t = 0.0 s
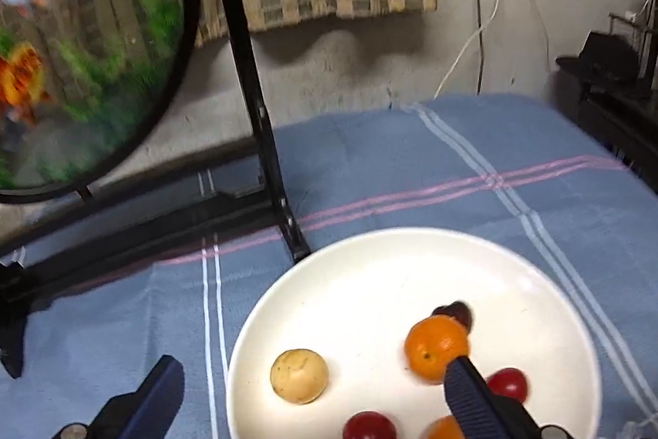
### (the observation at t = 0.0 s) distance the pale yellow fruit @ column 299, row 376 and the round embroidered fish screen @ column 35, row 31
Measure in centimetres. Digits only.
32.1

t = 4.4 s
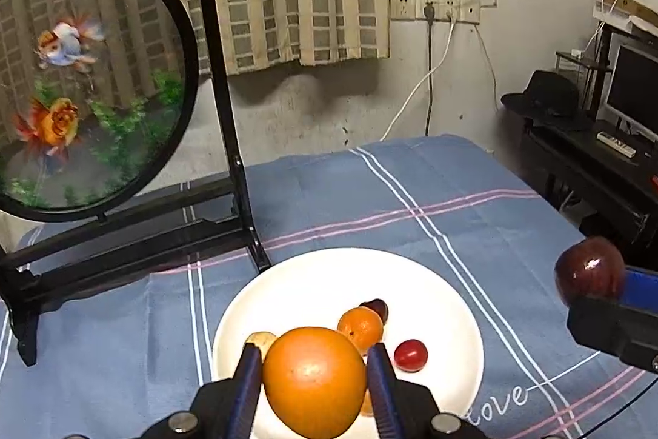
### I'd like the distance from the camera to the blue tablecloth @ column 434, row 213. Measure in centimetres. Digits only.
49.7

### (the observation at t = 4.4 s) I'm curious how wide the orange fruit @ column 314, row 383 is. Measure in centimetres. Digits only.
3.6

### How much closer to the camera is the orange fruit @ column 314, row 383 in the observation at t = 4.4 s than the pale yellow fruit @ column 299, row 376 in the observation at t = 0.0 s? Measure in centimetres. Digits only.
12.3

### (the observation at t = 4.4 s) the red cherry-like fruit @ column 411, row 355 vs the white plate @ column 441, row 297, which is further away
white plate

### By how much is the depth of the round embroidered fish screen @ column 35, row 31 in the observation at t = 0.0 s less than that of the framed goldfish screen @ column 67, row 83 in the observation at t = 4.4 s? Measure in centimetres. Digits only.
9.9

